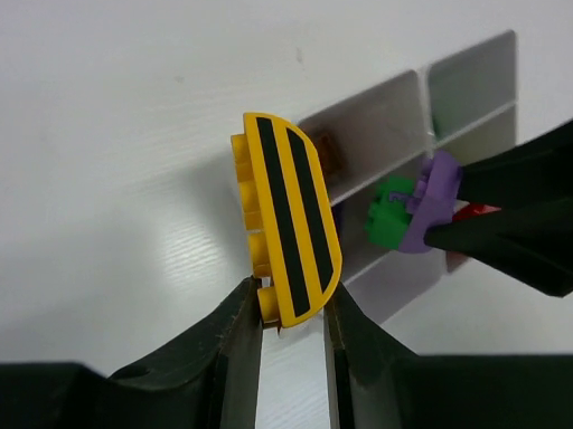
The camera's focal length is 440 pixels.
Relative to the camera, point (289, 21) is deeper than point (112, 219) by 0.07 m.
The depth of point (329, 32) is 0.39 m.
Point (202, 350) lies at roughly 0.09 m from the camera.
